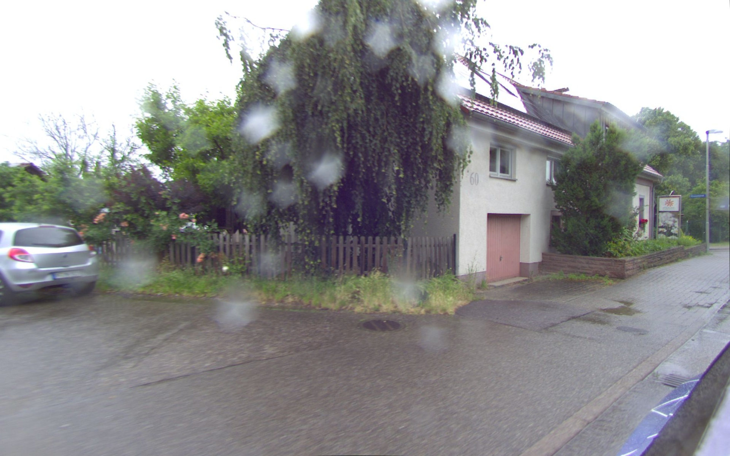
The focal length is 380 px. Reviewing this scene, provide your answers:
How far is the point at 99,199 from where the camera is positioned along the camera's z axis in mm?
10336

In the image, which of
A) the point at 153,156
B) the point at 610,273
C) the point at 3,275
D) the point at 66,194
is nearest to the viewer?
the point at 3,275

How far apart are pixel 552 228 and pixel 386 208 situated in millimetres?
7231

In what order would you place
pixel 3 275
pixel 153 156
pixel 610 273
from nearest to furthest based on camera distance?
pixel 3 275 → pixel 610 273 → pixel 153 156

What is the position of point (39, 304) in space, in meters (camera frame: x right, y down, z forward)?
(-5.84, 1.42, 6.87)

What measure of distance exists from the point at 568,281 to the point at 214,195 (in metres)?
10.3

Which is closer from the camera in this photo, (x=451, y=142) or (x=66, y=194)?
(x=451, y=142)

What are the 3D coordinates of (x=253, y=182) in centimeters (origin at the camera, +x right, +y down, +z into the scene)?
(-224, -82, 791)

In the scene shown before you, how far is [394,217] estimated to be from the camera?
8760 mm

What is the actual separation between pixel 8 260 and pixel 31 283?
528 millimetres

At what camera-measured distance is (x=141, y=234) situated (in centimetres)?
936

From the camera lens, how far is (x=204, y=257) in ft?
29.2

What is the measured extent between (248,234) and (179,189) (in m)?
2.83

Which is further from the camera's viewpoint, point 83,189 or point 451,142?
point 83,189

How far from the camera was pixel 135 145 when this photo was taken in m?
10.9

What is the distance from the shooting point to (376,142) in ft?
21.9

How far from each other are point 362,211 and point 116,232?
634cm

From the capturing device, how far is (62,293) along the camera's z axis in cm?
759

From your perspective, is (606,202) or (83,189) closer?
(83,189)

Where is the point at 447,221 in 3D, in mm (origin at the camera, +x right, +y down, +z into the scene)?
(2158, -54, 9360)

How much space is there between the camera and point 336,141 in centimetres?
651

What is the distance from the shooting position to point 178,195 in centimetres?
960

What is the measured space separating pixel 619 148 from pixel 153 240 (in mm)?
12492
